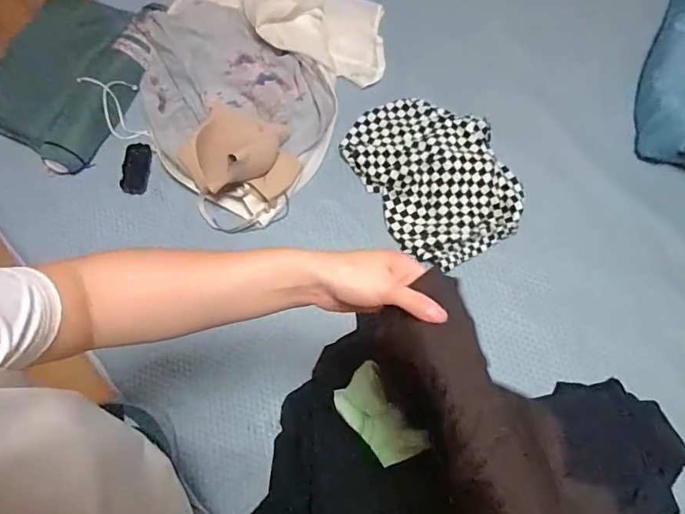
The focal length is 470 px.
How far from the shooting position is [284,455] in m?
0.853

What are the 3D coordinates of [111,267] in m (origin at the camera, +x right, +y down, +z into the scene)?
(-0.198, 0.009, 0.396)

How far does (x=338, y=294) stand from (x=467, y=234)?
0.643 meters

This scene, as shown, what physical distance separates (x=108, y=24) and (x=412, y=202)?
818mm

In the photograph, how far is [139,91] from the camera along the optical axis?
39.93 inches

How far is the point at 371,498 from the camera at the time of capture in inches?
31.96

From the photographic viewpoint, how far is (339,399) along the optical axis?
0.827 metres

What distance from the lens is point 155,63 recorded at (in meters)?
1.036

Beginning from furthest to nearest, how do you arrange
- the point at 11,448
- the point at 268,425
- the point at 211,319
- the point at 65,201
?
the point at 65,201
the point at 268,425
the point at 211,319
the point at 11,448

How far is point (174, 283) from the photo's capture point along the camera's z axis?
402mm

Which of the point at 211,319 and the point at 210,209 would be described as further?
the point at 210,209

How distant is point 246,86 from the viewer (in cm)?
99.2

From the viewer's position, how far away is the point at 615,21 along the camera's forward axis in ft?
4.679

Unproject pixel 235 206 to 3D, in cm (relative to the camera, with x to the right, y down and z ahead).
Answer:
(-22.2, -10.4, 97.1)

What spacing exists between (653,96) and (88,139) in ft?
4.080

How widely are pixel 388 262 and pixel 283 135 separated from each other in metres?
0.676

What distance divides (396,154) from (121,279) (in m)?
0.732

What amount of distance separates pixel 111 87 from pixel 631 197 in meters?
1.467

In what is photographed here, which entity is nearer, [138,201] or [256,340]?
[256,340]

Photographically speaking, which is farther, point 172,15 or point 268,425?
point 172,15

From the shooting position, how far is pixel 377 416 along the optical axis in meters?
0.830

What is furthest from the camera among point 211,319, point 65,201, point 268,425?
point 65,201

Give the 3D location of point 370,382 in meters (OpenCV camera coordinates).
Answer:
(0.048, 0.222, 0.842)
